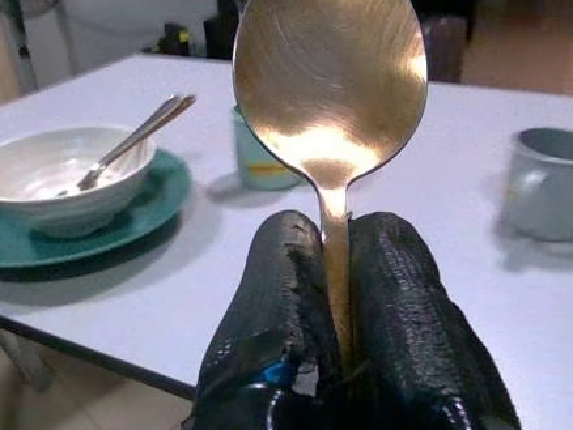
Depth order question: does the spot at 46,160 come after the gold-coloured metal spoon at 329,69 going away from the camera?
yes

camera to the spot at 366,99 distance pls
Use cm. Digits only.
11.9

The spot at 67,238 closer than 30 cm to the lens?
no

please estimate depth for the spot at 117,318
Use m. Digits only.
0.392

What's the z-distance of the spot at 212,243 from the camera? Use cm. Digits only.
46.5

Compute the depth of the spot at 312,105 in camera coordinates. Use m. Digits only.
0.119

